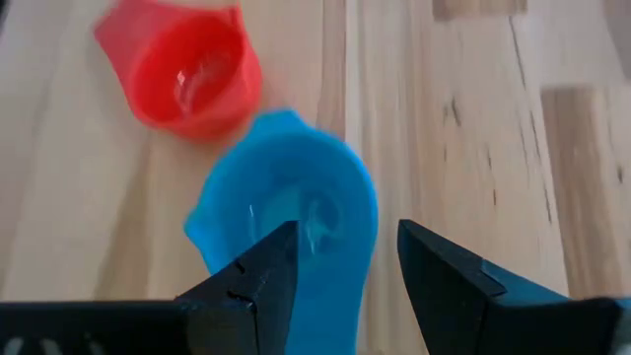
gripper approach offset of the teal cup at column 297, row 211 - 3.0 centimetres
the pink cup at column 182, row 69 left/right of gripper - left
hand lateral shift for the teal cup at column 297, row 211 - left by 2.1 centimetres
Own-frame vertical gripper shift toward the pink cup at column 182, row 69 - up
